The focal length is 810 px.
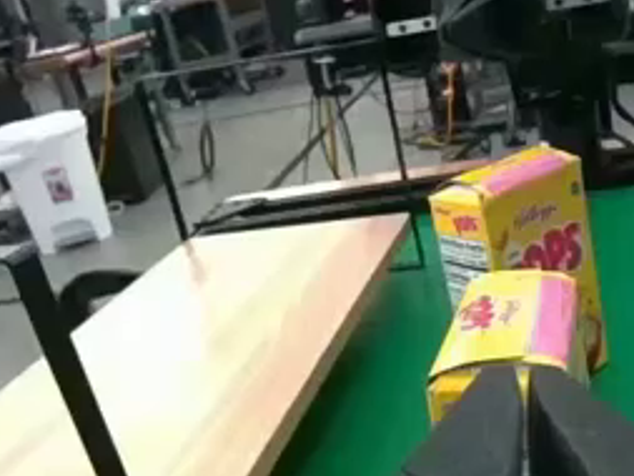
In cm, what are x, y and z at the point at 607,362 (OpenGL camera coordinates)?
(16.4, -7.0, -43.9)

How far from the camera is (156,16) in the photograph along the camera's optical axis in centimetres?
456.7

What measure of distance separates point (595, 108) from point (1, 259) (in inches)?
22.55

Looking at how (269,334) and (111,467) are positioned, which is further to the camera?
(269,334)

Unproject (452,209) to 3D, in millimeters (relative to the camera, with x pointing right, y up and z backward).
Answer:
(67, 14, -391)

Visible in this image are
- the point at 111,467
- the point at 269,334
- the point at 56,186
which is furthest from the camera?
the point at 56,186

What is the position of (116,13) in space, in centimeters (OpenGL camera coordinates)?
(-107.4, 123.1, -471.8)

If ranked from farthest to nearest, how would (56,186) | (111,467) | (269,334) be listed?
(56,186) → (269,334) → (111,467)

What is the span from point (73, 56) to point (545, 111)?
12.905 ft

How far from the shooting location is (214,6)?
4641mm

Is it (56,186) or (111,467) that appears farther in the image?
(56,186)

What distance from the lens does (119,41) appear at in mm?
4353

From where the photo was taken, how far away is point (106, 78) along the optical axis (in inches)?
169.16

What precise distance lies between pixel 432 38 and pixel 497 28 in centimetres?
7.7

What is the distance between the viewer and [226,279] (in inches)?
23.08

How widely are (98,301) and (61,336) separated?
459mm

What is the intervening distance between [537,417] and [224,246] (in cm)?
57.9

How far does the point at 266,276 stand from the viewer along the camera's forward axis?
0.572 metres

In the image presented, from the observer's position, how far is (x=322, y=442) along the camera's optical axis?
437 millimetres

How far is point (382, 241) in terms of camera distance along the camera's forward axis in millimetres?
584

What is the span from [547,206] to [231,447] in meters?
0.189

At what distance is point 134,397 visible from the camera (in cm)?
44.6
